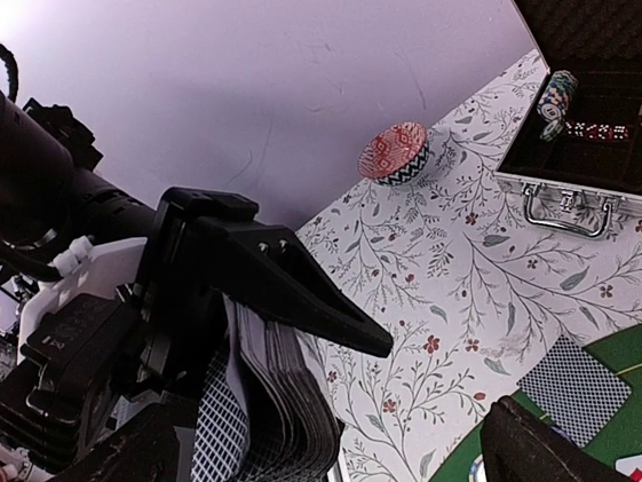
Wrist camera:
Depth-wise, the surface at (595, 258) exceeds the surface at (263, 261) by 170 millimeters.
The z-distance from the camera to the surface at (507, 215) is 415 millimeters.
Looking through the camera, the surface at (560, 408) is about 253 millimeters away.
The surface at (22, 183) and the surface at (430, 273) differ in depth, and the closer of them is the surface at (22, 183).
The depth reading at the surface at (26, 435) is 67 millimeters.
